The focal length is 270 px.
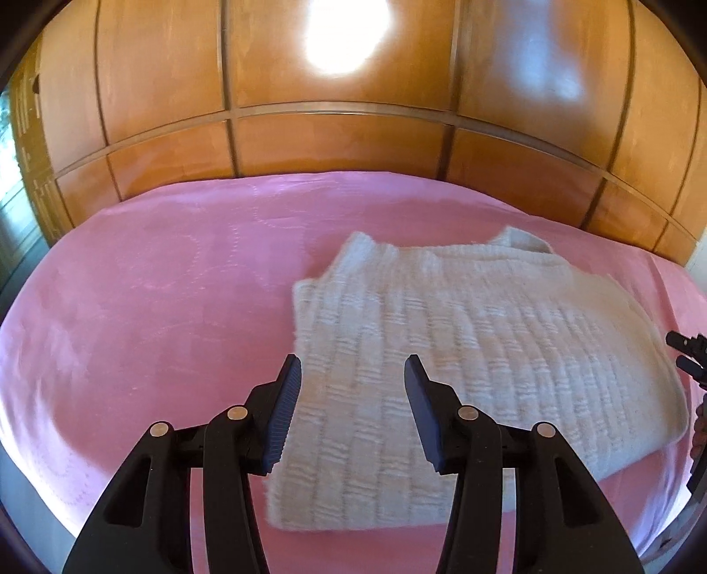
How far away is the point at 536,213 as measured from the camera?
46.7 cm

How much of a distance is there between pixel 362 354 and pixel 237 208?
0.960ft

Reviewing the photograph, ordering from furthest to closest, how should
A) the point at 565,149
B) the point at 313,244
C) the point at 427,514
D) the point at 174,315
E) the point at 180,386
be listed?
the point at 565,149 → the point at 313,244 → the point at 174,315 → the point at 180,386 → the point at 427,514

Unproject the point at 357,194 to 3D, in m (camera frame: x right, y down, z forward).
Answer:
(0.005, -0.150, 0.386)

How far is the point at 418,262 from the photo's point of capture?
25.5 centimetres

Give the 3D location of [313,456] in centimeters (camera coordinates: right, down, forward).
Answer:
(-2.5, 9.9, 14.6)

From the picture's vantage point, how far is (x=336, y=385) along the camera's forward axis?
184 millimetres

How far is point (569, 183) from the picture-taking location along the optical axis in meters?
0.40

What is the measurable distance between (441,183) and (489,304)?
0.971ft

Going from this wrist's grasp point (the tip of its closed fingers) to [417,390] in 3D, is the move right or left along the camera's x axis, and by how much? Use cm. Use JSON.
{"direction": "right", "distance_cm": 2.4}

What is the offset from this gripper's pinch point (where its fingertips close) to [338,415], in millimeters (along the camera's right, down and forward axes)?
(-10, 45, 38)

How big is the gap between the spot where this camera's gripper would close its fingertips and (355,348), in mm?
73

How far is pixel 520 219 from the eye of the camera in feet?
1.30

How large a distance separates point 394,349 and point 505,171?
435 mm

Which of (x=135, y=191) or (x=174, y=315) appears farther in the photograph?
(x=135, y=191)

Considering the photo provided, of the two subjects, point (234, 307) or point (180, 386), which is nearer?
point (180, 386)

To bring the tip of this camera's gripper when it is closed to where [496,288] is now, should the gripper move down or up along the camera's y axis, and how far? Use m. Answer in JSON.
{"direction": "up", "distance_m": 0.041}

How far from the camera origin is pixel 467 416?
7.4 cm

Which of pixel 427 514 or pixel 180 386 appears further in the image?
pixel 180 386

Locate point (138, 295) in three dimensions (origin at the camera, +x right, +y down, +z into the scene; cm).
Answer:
(-24.7, 0.0, 24.2)

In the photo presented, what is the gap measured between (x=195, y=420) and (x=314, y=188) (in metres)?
0.35

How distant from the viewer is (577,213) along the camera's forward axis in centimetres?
44.2

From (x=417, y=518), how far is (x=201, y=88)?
64.0 centimetres

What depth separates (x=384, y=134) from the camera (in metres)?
0.40

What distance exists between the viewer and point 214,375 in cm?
18.8

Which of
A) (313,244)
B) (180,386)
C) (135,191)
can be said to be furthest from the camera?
(135,191)

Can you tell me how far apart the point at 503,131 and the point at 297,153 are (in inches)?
14.81
